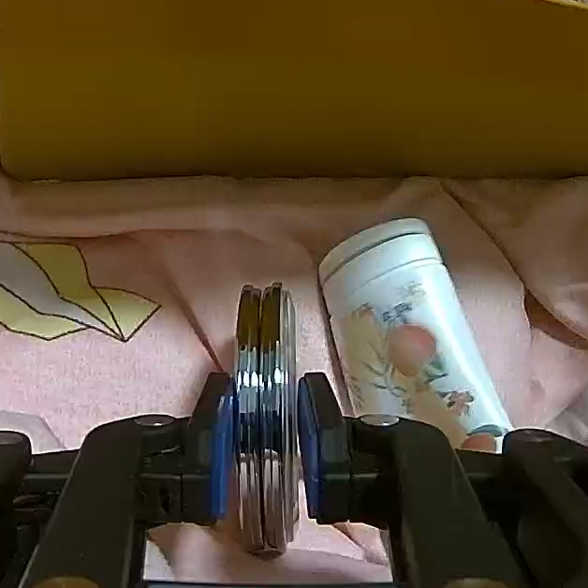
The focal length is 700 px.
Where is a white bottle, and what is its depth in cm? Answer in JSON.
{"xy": [407, 350], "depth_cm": 21.3}
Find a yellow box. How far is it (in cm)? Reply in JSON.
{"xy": [137, 54], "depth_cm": 15.6}
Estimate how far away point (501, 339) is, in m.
0.25
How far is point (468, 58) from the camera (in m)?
0.18
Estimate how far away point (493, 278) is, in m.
0.26
